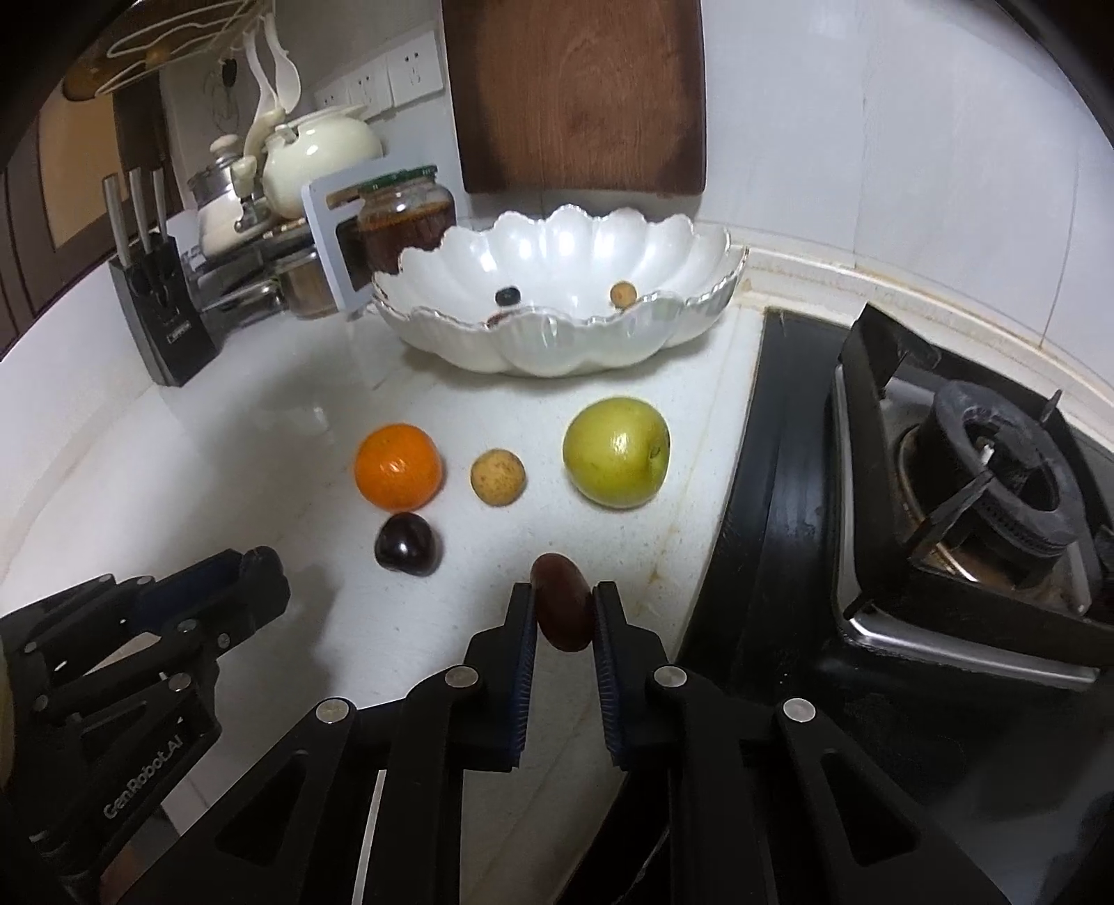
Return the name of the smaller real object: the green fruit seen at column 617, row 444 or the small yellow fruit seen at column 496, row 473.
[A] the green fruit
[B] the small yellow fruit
B
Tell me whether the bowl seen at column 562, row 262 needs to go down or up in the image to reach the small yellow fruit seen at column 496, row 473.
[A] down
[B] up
A
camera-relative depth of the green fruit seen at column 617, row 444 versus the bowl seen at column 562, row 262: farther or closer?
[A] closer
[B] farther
A
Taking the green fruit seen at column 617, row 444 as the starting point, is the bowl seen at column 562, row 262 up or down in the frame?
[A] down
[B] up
B
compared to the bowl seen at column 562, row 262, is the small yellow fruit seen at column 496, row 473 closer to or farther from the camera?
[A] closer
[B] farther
A
